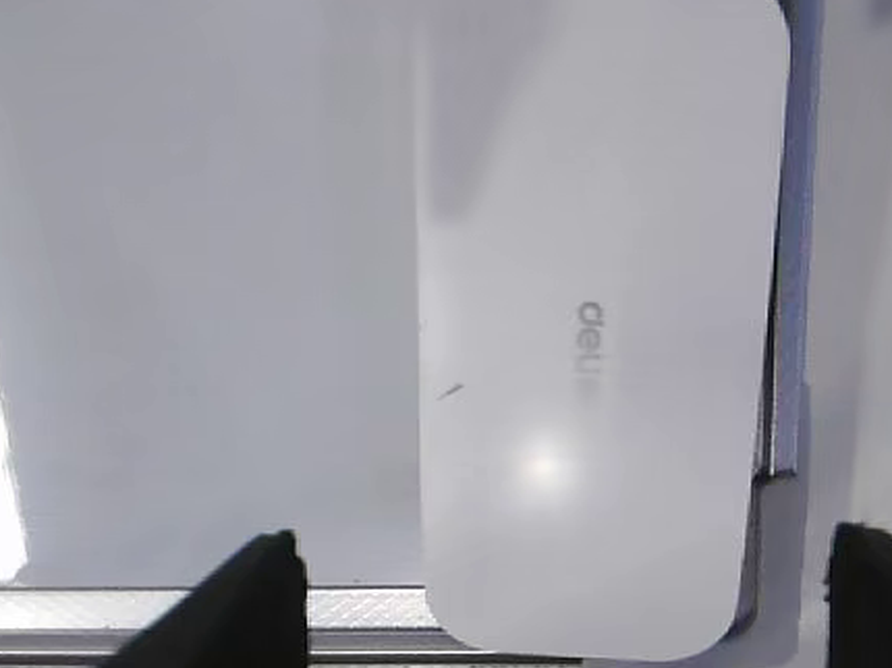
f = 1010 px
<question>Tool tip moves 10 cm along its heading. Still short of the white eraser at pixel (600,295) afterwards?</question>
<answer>Nope</answer>
